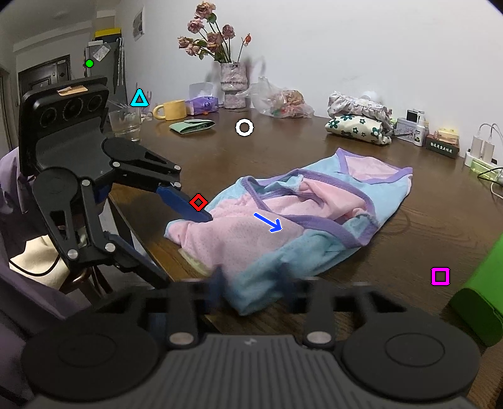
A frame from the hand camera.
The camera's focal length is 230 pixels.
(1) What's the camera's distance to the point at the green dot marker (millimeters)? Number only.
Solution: 2311
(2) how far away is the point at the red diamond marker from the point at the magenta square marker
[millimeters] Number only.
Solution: 271
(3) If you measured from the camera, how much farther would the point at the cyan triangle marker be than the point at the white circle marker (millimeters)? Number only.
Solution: 1746
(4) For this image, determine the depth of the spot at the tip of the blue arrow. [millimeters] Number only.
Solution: 174
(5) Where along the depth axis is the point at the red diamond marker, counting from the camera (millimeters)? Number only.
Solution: 278
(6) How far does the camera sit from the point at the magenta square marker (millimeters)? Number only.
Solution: 152
